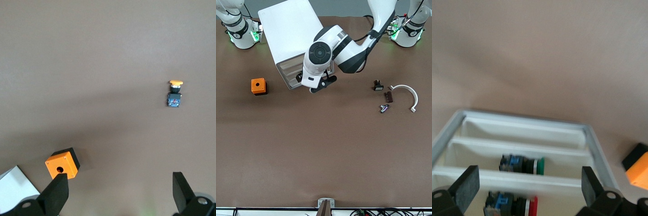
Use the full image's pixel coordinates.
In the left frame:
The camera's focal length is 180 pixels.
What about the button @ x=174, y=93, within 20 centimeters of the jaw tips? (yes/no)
no
